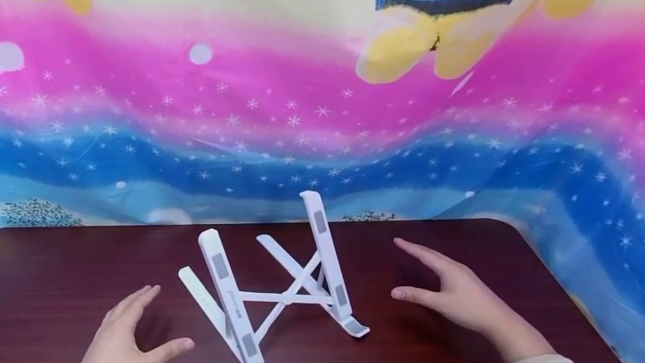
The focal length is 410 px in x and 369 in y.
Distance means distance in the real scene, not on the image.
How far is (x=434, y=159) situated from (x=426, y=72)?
0.243 m

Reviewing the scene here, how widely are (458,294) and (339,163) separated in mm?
250

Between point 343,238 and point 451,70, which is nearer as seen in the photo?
point 451,70

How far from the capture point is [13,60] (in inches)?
18.05

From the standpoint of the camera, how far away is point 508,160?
2.454 ft

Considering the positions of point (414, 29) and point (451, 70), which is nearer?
point (414, 29)

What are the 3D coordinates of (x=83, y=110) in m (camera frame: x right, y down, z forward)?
(-0.346, -0.117, 0.550)

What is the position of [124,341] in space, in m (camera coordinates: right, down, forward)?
(-0.219, 0.201, 0.420)

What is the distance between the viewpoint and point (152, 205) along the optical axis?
0.693 metres

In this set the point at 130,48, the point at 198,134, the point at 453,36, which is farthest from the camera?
the point at 198,134

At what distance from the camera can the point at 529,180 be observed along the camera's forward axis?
0.801 meters

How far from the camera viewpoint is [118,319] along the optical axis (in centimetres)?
43.8

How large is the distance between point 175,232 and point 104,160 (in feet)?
0.659

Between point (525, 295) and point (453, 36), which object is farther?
point (525, 295)

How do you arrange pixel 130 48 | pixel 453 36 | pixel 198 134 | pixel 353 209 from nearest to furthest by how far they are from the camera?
pixel 130 48 < pixel 453 36 < pixel 198 134 < pixel 353 209

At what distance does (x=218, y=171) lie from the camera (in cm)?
62.1

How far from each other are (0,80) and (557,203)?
896 millimetres

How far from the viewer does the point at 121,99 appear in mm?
534

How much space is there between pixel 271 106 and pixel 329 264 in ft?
0.848

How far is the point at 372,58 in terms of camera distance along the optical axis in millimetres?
504

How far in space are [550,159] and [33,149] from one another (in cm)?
81.9

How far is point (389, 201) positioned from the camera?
31.44 inches

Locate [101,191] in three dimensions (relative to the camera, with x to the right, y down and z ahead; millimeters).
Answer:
(-363, 17, 627)
